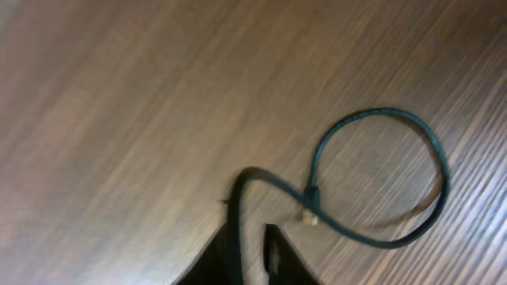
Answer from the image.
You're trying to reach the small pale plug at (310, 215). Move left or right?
Right.
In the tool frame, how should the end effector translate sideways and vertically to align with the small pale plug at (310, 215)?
5.3 cm right; 8.3 cm down.
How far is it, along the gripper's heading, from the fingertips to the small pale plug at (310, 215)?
10.9 cm.
